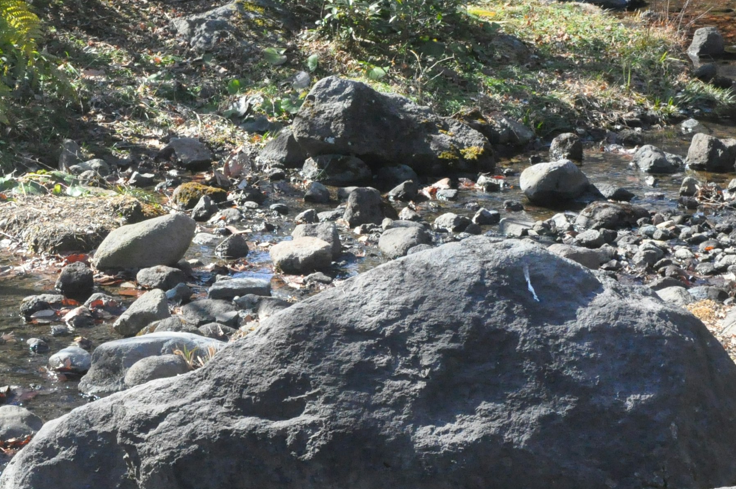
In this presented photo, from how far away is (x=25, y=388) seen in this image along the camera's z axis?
5.30 m

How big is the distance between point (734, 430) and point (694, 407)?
0.59 ft

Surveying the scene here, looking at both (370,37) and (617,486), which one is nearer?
(617,486)

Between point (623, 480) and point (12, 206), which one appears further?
point (12, 206)

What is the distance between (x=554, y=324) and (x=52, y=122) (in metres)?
5.40

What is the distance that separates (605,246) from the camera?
7448mm

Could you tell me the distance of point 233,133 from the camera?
9.08 m

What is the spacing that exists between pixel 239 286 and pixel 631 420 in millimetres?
3027

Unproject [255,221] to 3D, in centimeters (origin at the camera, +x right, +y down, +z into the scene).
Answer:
(-63, -13, 772)

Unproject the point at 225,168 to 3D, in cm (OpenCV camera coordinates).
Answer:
(-89, -47, 856)

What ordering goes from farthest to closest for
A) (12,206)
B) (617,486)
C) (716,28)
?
(716,28), (12,206), (617,486)

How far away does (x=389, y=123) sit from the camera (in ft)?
28.4

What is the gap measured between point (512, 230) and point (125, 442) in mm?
3916

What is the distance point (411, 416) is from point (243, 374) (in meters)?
0.54

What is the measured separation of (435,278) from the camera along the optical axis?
162 inches

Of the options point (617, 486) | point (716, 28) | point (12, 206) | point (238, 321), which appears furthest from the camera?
point (716, 28)

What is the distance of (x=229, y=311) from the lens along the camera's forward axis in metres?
6.11

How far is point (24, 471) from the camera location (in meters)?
4.28

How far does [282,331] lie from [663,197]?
4794mm

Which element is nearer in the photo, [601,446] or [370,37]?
[601,446]

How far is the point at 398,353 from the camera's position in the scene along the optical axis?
158 inches

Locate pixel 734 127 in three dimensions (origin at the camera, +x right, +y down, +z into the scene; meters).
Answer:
(2.65, -0.85, 10.10)

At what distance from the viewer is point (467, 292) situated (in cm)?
406
